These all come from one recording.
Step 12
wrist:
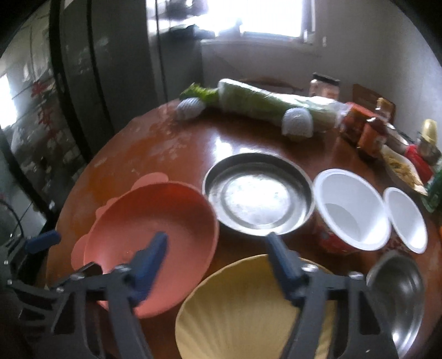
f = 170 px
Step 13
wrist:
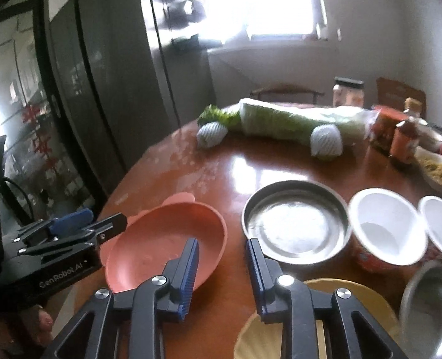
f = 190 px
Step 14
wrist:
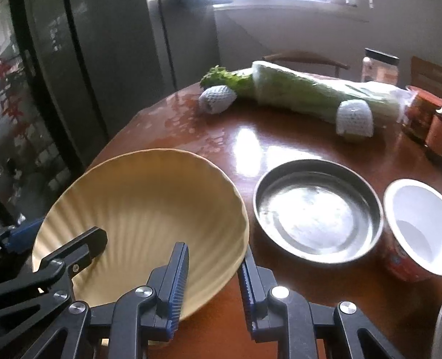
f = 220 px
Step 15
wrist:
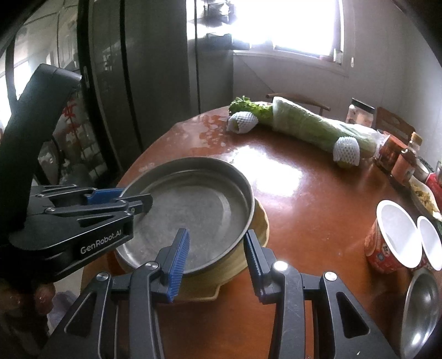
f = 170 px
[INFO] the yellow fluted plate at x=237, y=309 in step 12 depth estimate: 0.12 m
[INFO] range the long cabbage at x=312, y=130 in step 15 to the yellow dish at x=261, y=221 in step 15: 0.30 m
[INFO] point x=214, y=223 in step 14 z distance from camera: 0.14 m
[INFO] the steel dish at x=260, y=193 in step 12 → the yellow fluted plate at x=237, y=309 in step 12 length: 0.15 m
